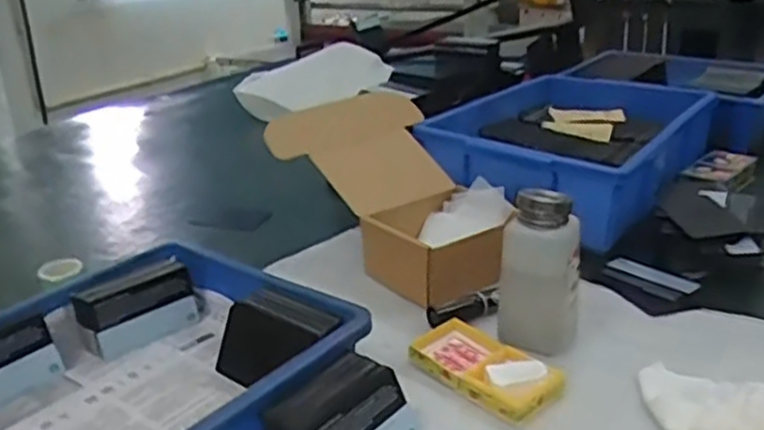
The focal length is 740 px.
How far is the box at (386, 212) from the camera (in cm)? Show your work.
Edges: (318, 106), (478, 291)
Physical span: about 24.3 cm
Span in pixels = sqrt((478 - 318)^2 + (291 - 106)^2) = 245 px
Depth = focal length * physical span / span in pixels = 740 * 24.3 / 245 = 73.4 cm
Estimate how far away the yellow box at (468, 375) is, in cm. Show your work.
Edges: (418, 336), (549, 403)
Physical span: about 11.1 cm
Span in pixels = sqrt((549 - 418)^2 + (403 - 336)^2) = 147 px
Depth = focal length * physical span / span in pixels = 740 * 11.1 / 147 = 55.9 cm
